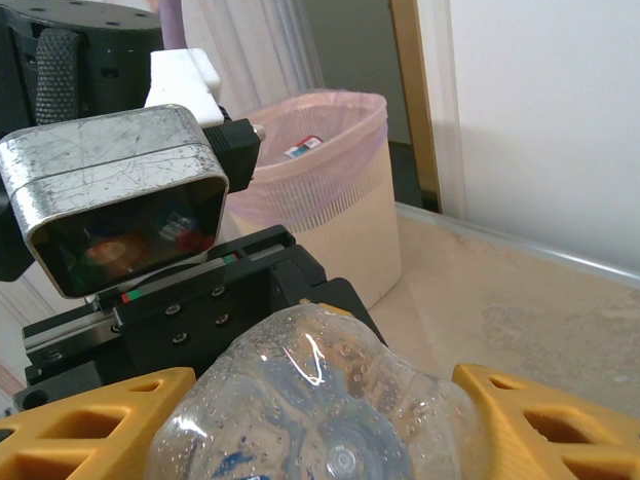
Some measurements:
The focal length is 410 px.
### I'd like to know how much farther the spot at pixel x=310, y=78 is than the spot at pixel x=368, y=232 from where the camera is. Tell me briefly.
Roughly 289 millimetres.

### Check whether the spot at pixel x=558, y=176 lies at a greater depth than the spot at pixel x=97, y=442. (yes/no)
Yes.

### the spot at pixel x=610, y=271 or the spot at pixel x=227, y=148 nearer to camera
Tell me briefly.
Should be the spot at pixel x=227, y=148.

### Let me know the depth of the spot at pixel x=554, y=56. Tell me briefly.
About 571 millimetres.

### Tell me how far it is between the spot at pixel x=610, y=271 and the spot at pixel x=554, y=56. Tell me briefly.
About 324 millimetres, straight-line.

